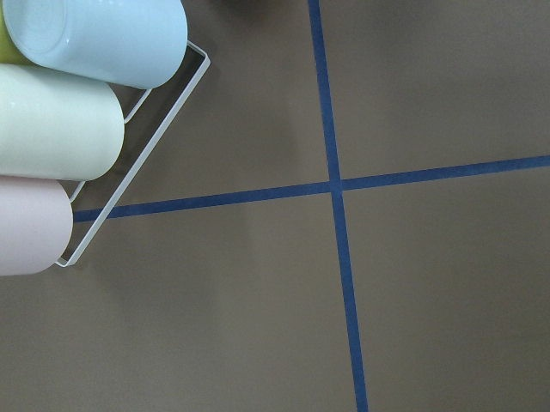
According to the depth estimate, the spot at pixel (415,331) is 0.354 meters from the camera.
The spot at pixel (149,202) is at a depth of 0.360 meters.
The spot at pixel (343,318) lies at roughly 0.356 meters from the camera.
